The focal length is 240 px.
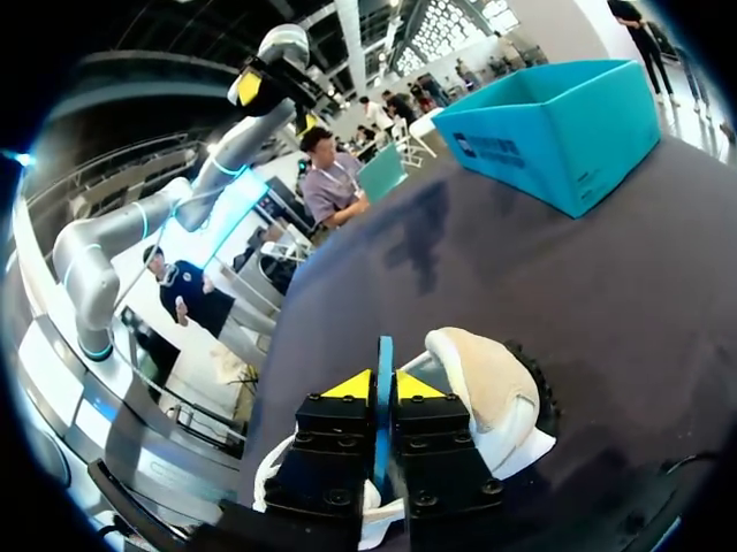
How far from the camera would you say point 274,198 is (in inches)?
161.25

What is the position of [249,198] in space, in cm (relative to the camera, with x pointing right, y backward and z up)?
(-122.8, -186.4, 76.7)

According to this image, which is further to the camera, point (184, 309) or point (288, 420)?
point (184, 309)

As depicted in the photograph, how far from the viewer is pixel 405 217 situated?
1.683ft

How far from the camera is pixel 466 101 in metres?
0.411

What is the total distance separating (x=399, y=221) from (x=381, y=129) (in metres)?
4.827

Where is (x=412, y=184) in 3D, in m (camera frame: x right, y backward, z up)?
(0.079, -0.639, 0.276)

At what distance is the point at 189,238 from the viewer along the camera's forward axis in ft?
5.694

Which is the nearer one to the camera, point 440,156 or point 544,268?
point 544,268

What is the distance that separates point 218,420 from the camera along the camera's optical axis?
1.925 metres

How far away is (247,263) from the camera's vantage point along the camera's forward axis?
10.011ft

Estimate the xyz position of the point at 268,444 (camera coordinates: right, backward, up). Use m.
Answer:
(-0.190, -0.299, -0.266)

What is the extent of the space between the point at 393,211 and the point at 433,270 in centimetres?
31.5

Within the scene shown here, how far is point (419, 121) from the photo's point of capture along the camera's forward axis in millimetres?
1773

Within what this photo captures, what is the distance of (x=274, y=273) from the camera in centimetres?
330.9

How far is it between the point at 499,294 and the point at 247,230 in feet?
13.778

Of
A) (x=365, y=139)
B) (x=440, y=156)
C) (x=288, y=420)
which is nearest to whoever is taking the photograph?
(x=288, y=420)

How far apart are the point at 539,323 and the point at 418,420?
16.7 cm

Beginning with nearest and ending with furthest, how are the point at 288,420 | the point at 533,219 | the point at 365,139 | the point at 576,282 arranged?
the point at 576,282 < the point at 533,219 < the point at 288,420 < the point at 365,139

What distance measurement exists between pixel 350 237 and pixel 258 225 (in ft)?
12.718

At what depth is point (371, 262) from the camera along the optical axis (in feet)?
1.571

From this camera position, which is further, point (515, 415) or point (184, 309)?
point (184, 309)

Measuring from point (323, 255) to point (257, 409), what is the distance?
50.2 cm
